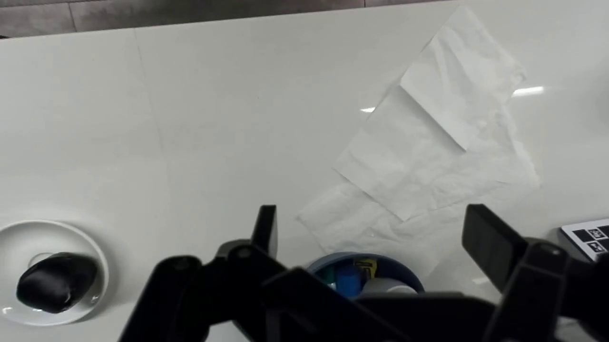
From the look of it, the dark blue bowl at <399, 271> is 17 in from the camera.
From the lens, the white worktop at <213, 118> is about 14 in away.
The white worktop at <213, 118> and the point at <493, 113> are 13 in apart.
The depth of the point at <509, 118> is 17 in.
